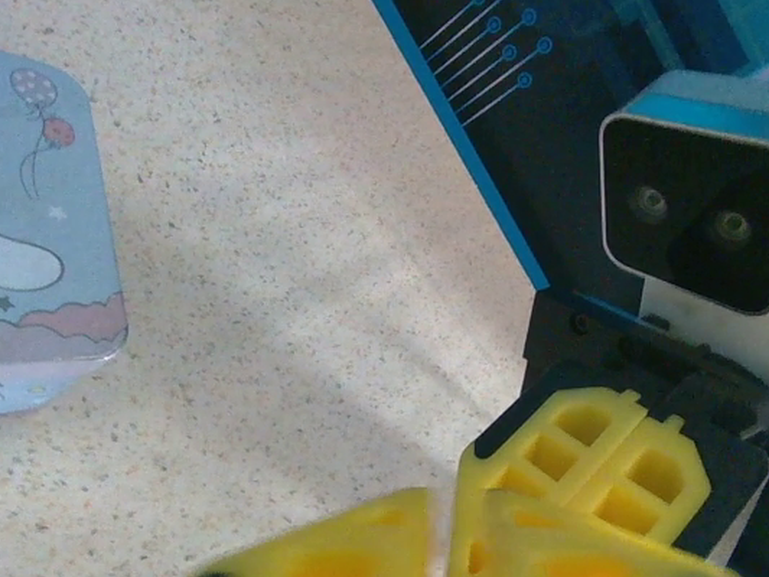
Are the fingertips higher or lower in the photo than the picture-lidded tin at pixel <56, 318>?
lower
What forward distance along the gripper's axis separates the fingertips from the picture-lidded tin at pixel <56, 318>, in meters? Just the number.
0.104
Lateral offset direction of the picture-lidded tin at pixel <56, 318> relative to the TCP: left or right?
left
